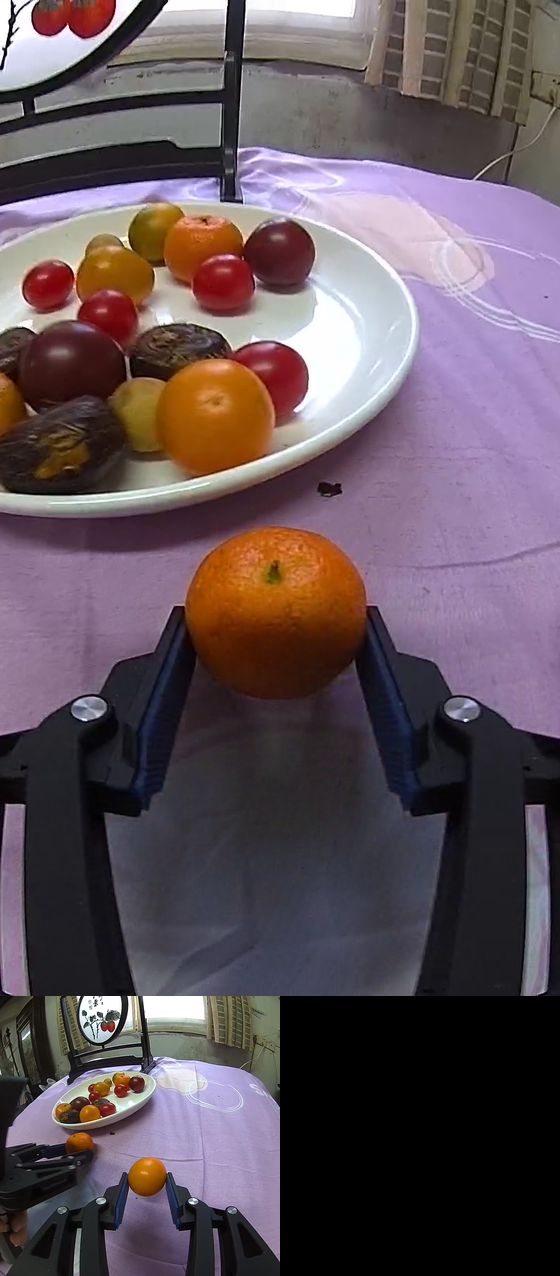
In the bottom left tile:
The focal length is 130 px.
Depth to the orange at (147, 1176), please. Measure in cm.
10.2
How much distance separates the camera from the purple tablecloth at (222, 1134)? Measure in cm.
19.0
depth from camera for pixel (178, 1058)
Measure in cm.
88.2
